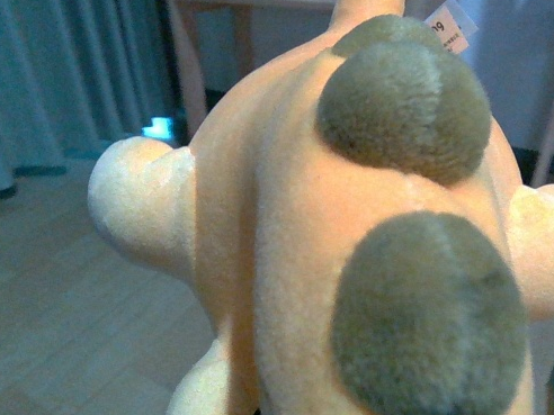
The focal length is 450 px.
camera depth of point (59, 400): 70.9 cm
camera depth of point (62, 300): 89.1 cm
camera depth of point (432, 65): 6.0 cm
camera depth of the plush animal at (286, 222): 6.4 cm
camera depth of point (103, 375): 74.2 cm
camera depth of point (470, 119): 5.9 cm
